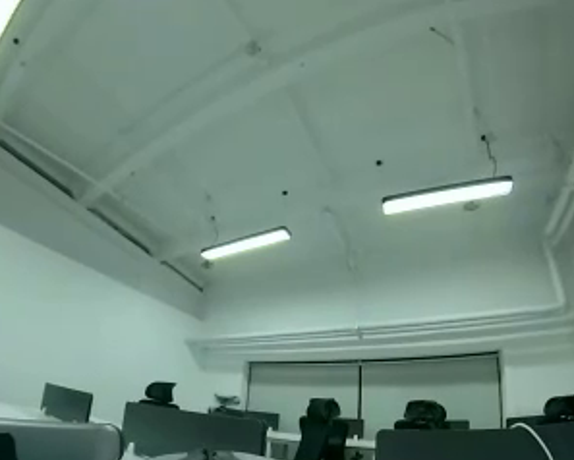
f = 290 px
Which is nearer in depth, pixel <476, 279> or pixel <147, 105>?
Pixel <147, 105>
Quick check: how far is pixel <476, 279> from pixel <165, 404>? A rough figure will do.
3.7m
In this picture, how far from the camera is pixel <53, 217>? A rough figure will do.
2.8m
